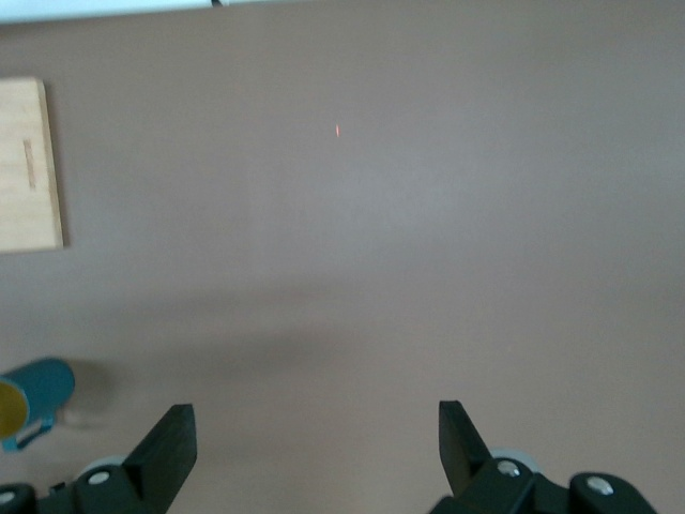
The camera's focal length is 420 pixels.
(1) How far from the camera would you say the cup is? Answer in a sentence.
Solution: That's 53.0 cm.
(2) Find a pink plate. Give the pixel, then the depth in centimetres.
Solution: I can't tell, because I don't see any pink plate.
